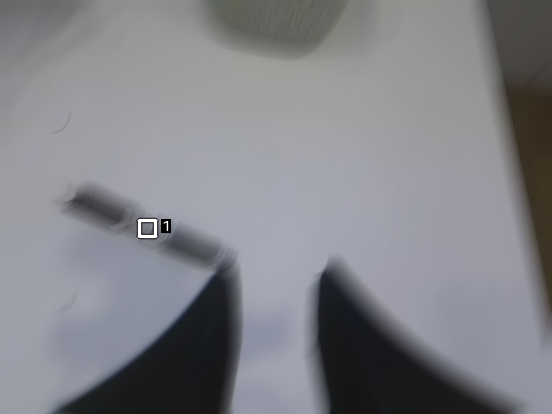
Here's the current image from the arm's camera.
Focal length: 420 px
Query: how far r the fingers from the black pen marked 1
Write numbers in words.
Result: twenty-four centimetres
